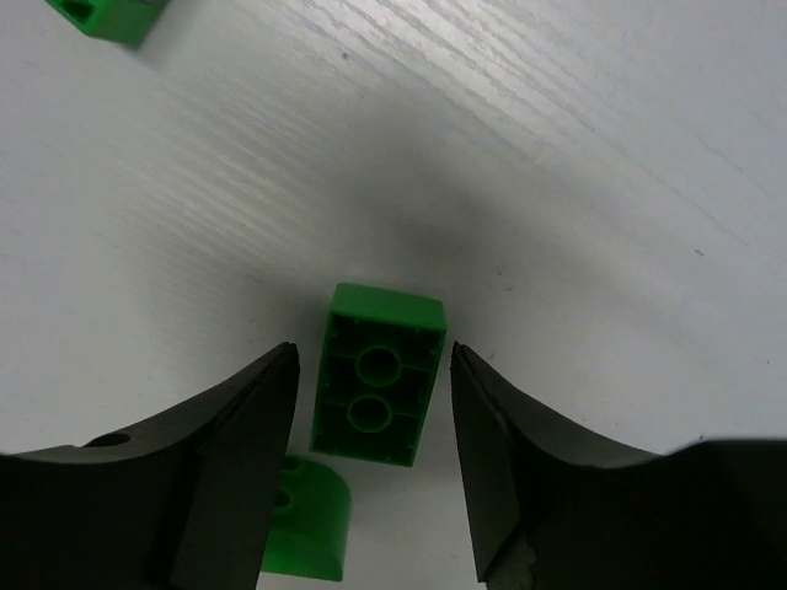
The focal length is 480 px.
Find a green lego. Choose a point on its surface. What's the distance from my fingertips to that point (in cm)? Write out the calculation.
Where the fingertips would meet: pixel (373, 356), depth: about 14.9 cm
Green lego: pixel (384, 334), depth: about 13.5 cm
Ahead = object depth - fingertip depth = 13.5 - 14.9 = -1.4 cm
Right of the fingertips: about 0.4 cm
Down from the fingertips: about -0.7 cm
Straight-line distance = sqrt(ahead^2 + right^2 + down^2) = sqrt((-1.4)^2 + 0.4^2 + (-0.7)^2) = 1.6 cm
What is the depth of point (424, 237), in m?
0.143
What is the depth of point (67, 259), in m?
0.147
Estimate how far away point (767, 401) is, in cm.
16.3
